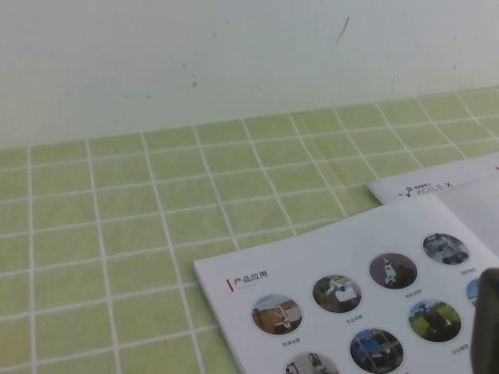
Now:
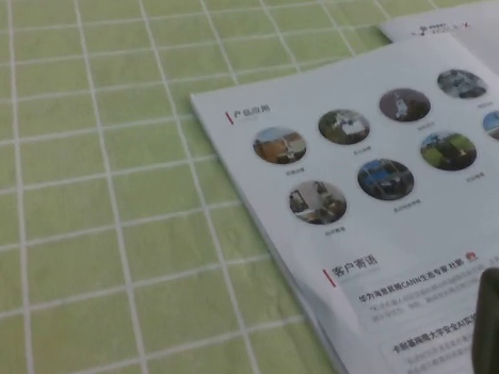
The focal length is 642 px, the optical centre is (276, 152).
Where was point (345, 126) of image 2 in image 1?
[338, 292]
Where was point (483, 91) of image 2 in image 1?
[466, 256]
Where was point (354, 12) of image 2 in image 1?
[345, 172]
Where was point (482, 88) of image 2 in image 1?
[465, 254]
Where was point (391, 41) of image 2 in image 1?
[380, 202]
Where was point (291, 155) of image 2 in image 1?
[287, 324]
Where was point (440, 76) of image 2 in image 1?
[426, 240]
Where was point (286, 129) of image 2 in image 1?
[282, 296]
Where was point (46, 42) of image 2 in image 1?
[62, 209]
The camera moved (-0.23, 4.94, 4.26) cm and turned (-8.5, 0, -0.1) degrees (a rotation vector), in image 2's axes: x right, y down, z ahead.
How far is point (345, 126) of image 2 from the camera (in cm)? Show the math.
Match in image 1: (338, 292)
Lens distortion: small
Without the rotation = (338, 292) rotated by (8.5, 0, 0.1) degrees = (337, 195)
Parallax in y = 195 - 126 = 69 px
Pixels from centre = 195 - 152 = 43 px
Depth = (focal length × move down - pixels from centre × move ahead) / parallax = (642 × 4.94 - 43 × 4.26) / 69 = (3171.48 - 183.18) / 69 = 2988.3 / 69 = 43.3 cm
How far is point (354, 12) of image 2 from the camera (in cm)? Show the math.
Match in image 1: (345, 172)
Lens distortion: small
Without the rotation = (345, 172) rotated by (8.5, 0, 0.1) degrees = (345, 77)
Parallax in y = 77 - 12 = 65 px
Pixels from centre = 77 - 152 = -75 px
Depth = (focal length × move down - pixels from centre × move ahead) / parallax = (642 × 4.94 - (-75) × 4.26) / 65 = (3171.48 - (-319.5)) / 65 = 3490.98 / 65 = 53.7 cm
